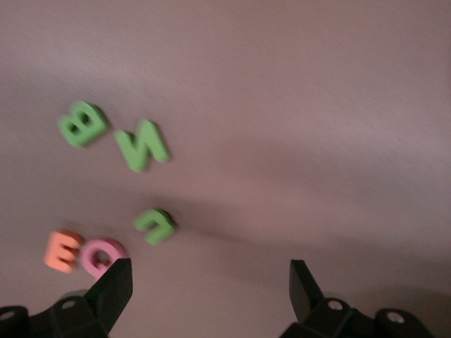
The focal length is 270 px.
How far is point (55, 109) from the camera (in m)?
0.208
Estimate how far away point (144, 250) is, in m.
0.226
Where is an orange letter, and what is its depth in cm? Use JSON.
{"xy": [65, 242], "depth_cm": 21.8}
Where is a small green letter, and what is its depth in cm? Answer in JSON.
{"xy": [85, 123], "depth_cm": 20.4}
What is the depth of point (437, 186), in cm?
21.0
